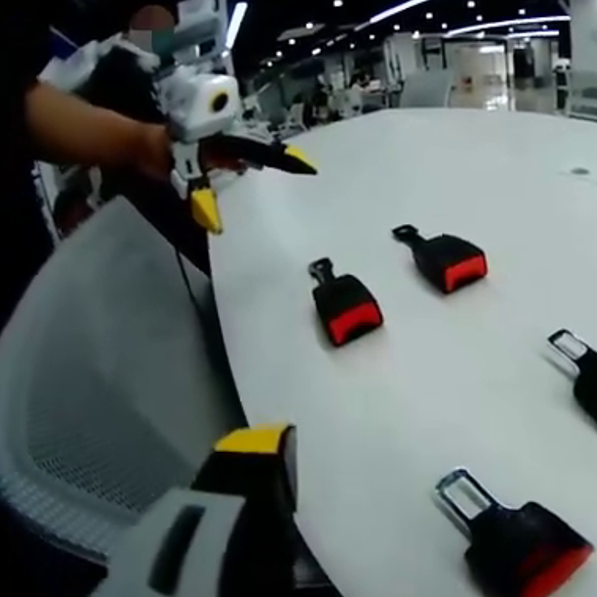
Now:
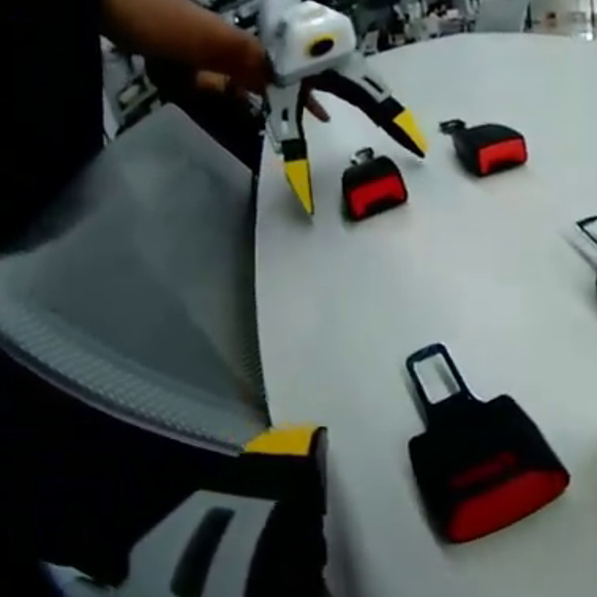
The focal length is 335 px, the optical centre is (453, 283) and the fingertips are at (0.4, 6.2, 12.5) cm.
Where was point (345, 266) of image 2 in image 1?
[340, 395]
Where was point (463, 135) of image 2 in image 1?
[422, 249]
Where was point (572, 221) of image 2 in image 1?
[543, 338]
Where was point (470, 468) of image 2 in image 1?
[525, 561]
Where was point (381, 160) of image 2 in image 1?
[348, 279]
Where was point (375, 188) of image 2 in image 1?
[352, 315]
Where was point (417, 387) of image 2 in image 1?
[453, 508]
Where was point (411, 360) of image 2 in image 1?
[440, 487]
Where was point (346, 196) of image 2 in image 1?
[324, 321]
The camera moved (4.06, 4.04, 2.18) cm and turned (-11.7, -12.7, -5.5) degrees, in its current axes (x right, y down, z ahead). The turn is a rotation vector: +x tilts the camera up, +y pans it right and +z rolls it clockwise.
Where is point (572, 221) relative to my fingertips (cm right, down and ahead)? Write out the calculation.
Match in image 1: (543, 338)
Lens distortion: too large to triangulate
Depth by eye ≈ 22.3 cm
Right of the camera ≈ 8.4 cm
Down from the camera ≈ -4.4 cm
From the fingertips = (right, down, depth) - fingertips = (8.4, -4.4, 22.3) - (0.4, 6.2, 12.5) = (8.0, -10.6, 9.8) cm
Would the fingertips close on that exact spot? no
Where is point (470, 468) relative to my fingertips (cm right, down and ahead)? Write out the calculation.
Match in image 1: (525, 561)
Lens distortion: too large to triangulate
Depth by eye ≈ 10.1 cm
Right of the camera ≈ 0.6 cm
Down from the camera ≈ 6.3 cm
From the fingertips = (right, down, depth) - fingertips = (0.6, 6.3, 10.1) - (0.4, 6.2, 12.5) = (0.2, 0.1, -2.4) cm
Would the fingertips close on that exact spot? yes
